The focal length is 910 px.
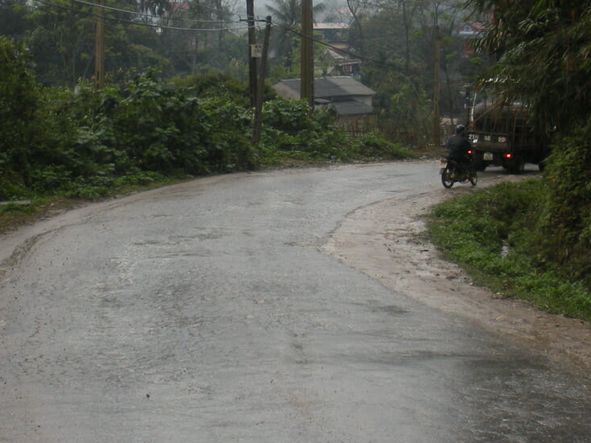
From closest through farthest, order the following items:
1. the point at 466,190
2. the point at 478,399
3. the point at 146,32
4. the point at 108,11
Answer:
the point at 478,399
the point at 466,190
the point at 108,11
the point at 146,32

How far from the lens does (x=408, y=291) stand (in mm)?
10311

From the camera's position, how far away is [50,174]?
70.7 ft

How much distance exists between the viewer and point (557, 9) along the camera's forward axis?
472 inches

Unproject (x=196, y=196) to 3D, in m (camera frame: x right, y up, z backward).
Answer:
(-2.20, 0.57, -20.14)

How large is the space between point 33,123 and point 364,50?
58244 millimetres

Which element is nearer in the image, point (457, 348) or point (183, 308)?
point (457, 348)

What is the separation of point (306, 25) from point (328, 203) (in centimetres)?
2142

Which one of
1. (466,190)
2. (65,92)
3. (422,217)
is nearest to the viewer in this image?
(422,217)

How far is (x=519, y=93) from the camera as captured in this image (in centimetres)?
1238

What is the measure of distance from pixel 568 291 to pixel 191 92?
20222 millimetres

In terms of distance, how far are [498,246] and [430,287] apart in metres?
3.46

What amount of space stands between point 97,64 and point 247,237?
104 feet

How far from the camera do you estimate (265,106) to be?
37.2 meters

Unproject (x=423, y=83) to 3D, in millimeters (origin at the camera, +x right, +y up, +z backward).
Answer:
(9217, 10000, -64807)

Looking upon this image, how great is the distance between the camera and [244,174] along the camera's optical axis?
27645 mm

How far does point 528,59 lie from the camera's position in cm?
1250

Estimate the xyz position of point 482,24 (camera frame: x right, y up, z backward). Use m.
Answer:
(3.18, 3.34, -15.16)

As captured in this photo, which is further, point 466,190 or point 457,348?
point 466,190

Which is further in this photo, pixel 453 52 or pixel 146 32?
pixel 146 32

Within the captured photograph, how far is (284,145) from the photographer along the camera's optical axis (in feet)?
115

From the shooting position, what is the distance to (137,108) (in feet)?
86.0

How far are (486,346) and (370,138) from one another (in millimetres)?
31557
